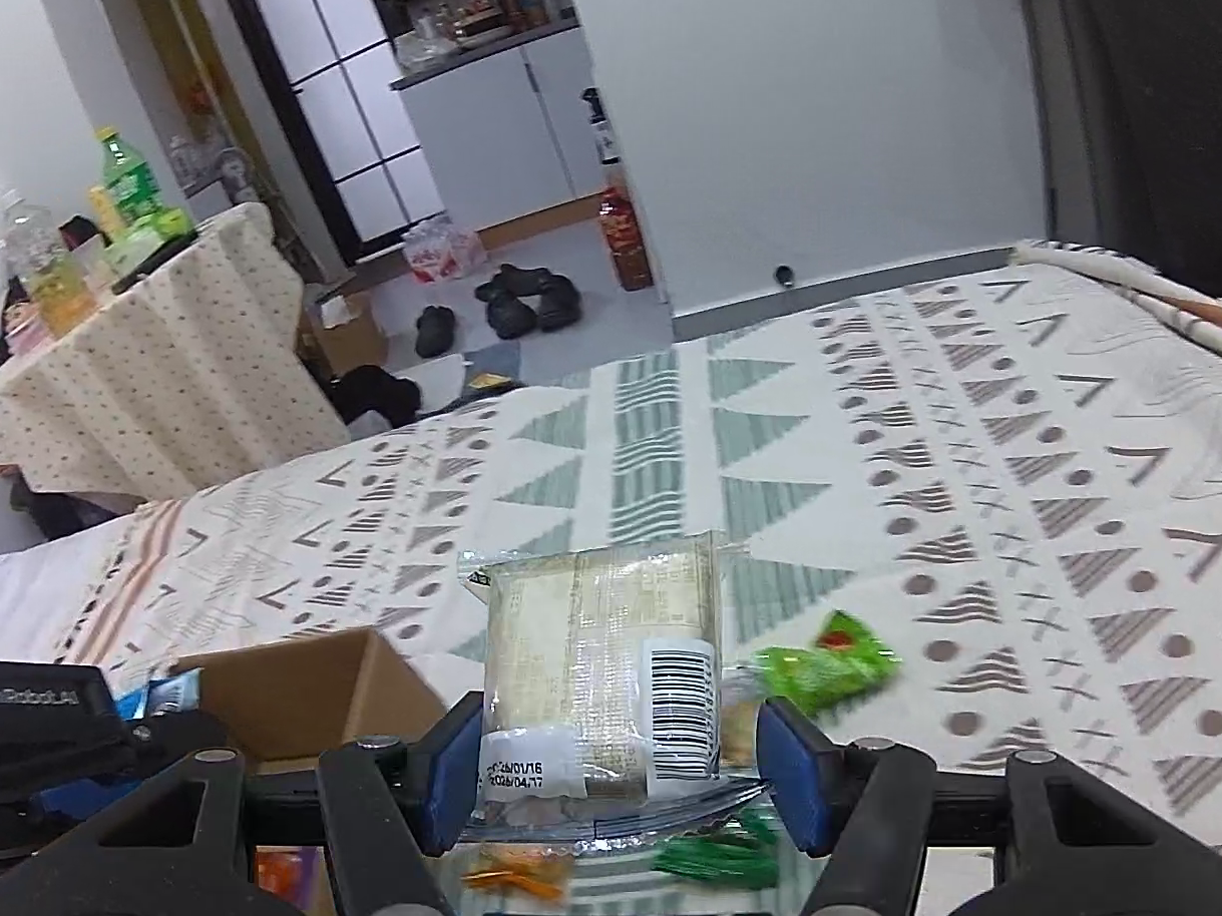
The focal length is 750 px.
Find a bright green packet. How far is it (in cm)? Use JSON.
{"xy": [849, 661], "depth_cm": 34.1}
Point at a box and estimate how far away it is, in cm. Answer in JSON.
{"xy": [298, 698], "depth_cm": 37.4}
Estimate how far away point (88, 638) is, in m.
0.632
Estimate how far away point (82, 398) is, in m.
0.778
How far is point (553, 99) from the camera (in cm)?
233.2
